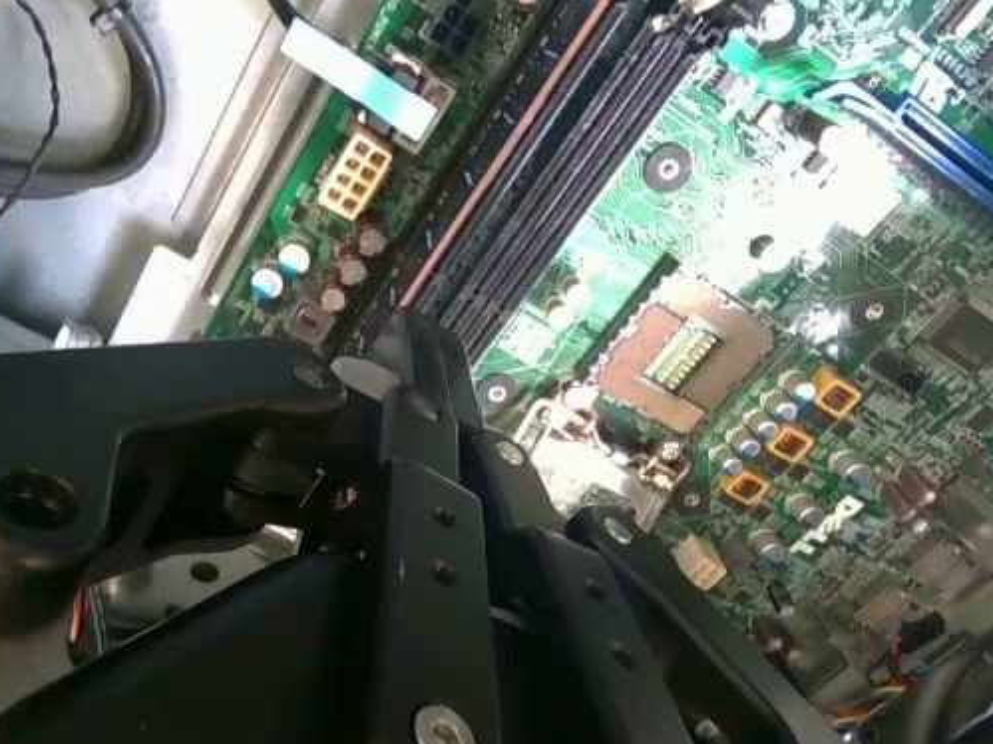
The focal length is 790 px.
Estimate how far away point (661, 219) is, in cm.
20.2
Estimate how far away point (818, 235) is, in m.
0.205
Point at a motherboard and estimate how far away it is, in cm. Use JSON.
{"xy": [707, 209], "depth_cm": 20.1}
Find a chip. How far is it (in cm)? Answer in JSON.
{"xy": [964, 335], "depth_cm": 21.8}
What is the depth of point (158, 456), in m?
0.089
